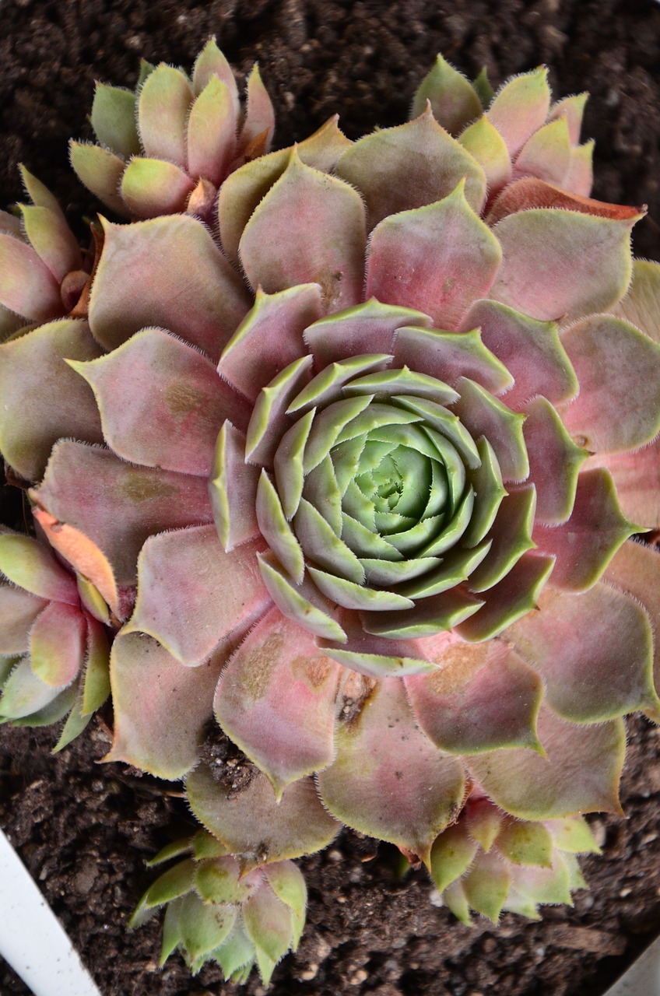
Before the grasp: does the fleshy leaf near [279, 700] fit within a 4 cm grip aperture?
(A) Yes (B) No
(A)
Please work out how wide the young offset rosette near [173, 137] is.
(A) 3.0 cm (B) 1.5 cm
(A)
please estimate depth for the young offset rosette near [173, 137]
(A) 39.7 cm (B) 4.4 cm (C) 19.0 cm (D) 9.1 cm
(C)
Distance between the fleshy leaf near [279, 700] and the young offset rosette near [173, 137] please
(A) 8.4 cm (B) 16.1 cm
(A)
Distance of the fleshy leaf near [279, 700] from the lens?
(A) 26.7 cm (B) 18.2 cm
(B)
